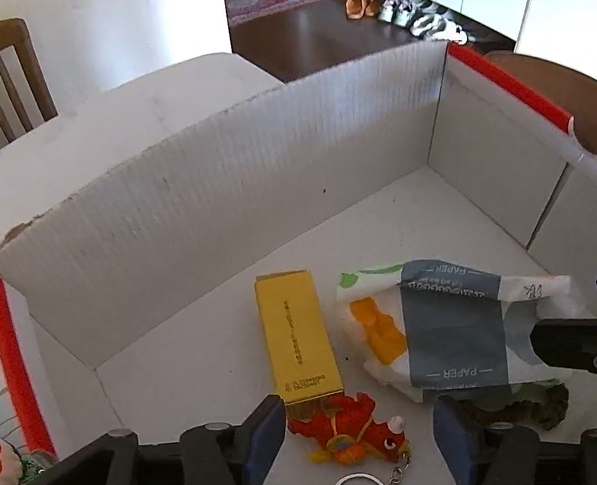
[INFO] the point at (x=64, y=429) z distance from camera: 14 cm
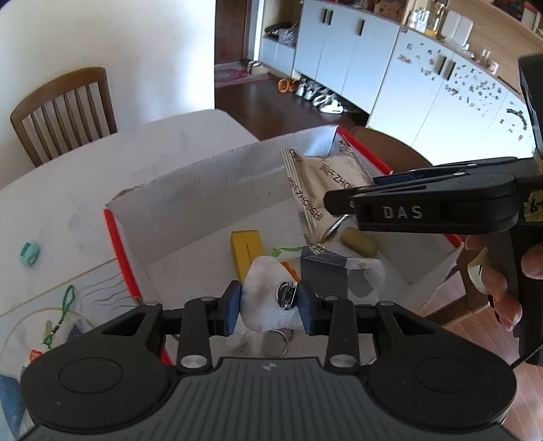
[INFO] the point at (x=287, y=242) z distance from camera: 31 cm
